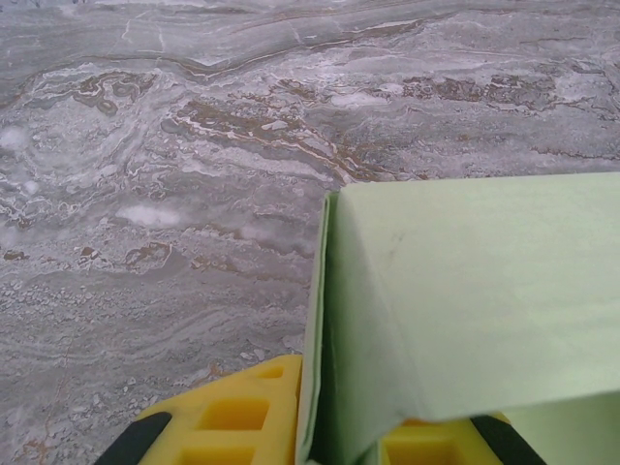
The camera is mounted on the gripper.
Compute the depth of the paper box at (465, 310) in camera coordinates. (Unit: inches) 1.7
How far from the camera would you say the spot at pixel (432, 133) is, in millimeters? 249
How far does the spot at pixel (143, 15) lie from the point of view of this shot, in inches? 12.6
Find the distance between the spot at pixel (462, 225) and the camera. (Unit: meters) 0.053
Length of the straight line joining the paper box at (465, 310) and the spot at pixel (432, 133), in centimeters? 22.7
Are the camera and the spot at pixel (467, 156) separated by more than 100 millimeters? Yes
